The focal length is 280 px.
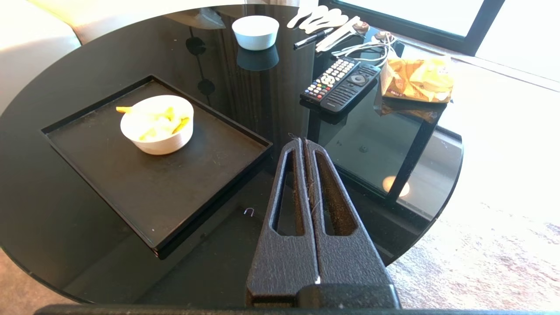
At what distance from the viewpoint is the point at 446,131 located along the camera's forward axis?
0.535 metres

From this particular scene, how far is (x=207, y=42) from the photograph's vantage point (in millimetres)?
774

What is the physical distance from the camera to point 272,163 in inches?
18.89

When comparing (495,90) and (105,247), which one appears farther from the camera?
(495,90)

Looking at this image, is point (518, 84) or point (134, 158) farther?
point (518, 84)

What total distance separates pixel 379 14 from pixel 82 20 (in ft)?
5.465

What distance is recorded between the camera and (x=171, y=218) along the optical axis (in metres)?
0.403

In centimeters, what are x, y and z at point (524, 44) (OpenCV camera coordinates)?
(128.8, -60.6, 147.5)

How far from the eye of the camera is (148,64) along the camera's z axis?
0.702m

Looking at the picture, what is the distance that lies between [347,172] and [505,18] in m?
1.650

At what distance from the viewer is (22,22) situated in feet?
2.768

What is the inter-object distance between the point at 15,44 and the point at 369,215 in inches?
42.54

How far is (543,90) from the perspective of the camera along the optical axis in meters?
1.284

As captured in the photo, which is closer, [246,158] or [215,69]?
[246,158]

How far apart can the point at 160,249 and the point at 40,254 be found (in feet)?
0.529

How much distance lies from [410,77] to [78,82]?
28.72 inches

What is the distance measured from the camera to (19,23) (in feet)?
2.753

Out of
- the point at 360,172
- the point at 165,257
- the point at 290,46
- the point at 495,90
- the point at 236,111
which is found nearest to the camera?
the point at 165,257

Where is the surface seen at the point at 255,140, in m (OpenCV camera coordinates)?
(-0.047, -0.032, 0.503)

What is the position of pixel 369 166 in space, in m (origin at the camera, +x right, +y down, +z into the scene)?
(0.147, 0.012, 0.475)

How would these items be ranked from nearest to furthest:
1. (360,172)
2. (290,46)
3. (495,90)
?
1. (360,172)
2. (290,46)
3. (495,90)

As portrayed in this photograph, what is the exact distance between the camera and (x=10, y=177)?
0.456 m

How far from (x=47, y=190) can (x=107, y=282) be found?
0.674 ft
